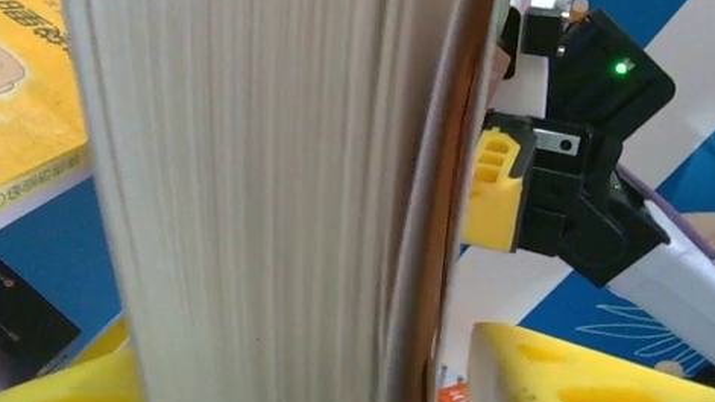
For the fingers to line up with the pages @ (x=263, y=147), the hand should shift 0.009 m to the left.
